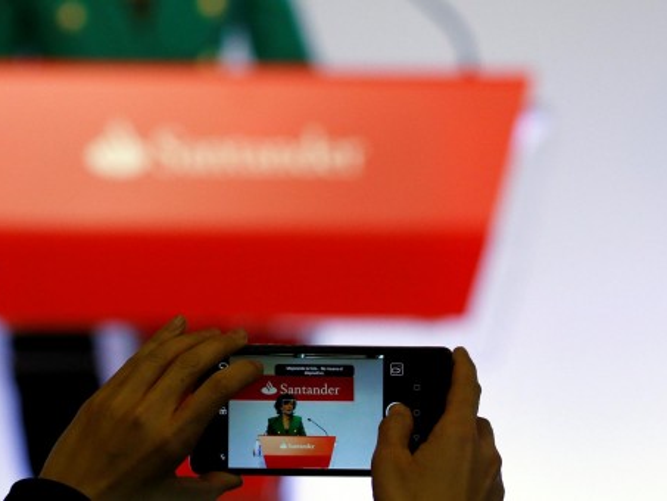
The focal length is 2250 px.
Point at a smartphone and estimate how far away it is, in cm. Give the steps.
Location: (321, 407)
Edges: (195, 448), (451, 372)
Span in the image = √((451 − 195)² + (448 − 372)²) = 267 px
True span ≈ 15.0 cm
Distance from the camera = focal length × true span ÷ span in the image = 2250 × 15.0 ÷ 267 = 126.4 cm
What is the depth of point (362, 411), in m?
1.27
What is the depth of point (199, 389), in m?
1.13
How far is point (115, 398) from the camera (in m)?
1.13
